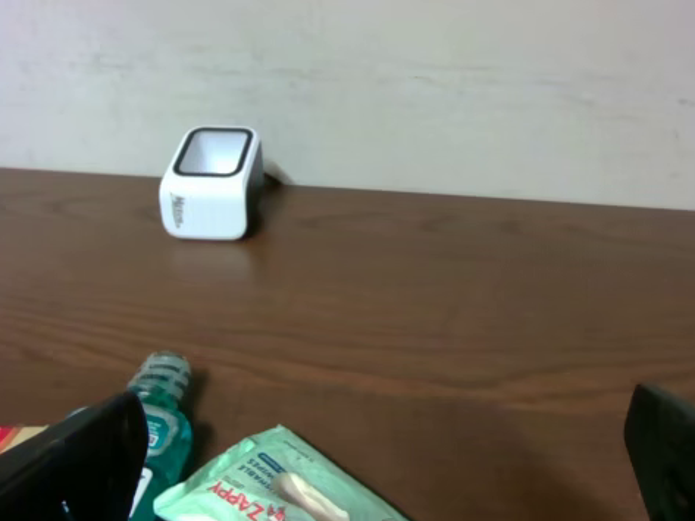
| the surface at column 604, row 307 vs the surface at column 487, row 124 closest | The surface at column 604, row 307 |
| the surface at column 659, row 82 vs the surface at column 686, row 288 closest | The surface at column 686, row 288 |
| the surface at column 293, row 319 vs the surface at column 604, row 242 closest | The surface at column 293, row 319 |
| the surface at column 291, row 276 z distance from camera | 447 mm |
